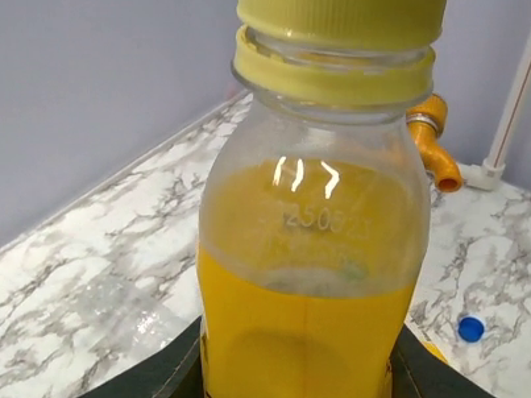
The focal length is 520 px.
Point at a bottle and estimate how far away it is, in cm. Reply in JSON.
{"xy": [314, 216], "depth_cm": 7.9}
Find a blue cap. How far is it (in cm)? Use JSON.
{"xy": [472, 327], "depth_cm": 63.7}
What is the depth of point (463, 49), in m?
0.789
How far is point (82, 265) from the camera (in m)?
0.680
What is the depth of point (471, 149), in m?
0.880
